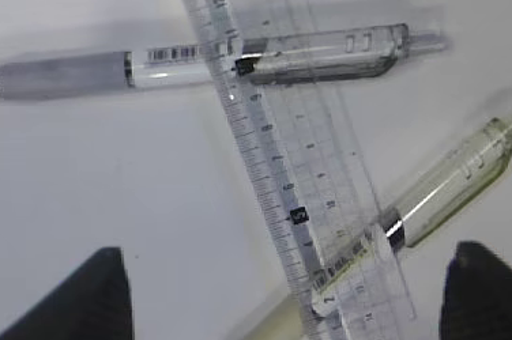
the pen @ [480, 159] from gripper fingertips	10.7 cm
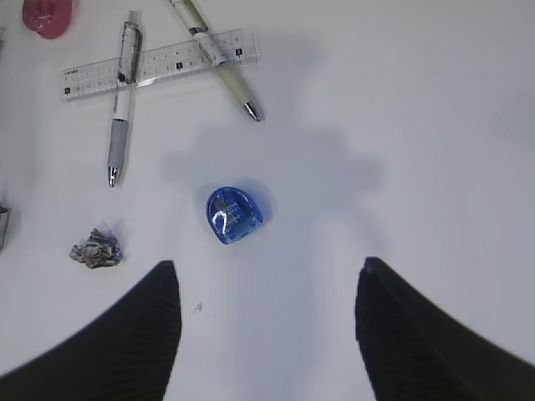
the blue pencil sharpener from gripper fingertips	18.4 cm
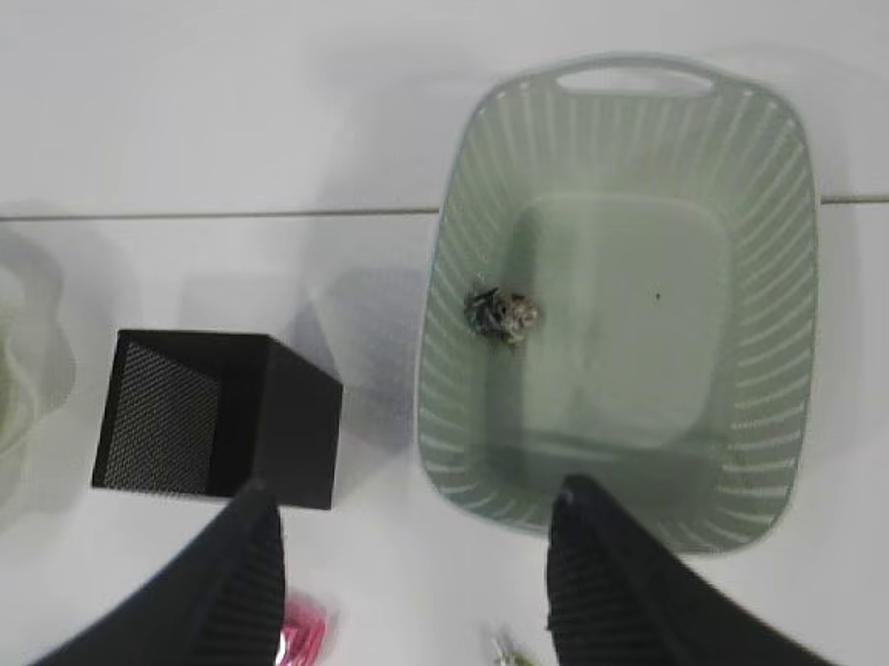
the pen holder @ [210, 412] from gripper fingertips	30.7 cm
